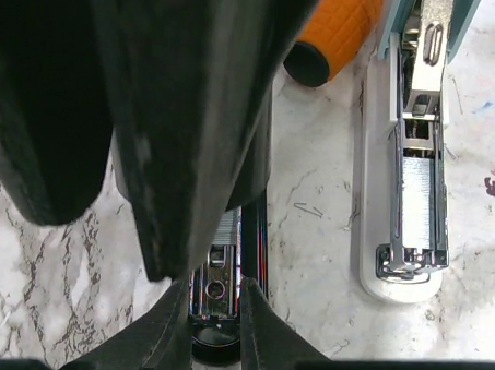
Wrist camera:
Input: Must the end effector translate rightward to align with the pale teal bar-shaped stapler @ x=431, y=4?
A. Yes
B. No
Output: A. Yes
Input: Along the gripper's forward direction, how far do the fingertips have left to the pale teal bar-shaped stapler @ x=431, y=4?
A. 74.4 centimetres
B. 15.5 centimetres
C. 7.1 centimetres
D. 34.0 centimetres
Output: C. 7.1 centimetres
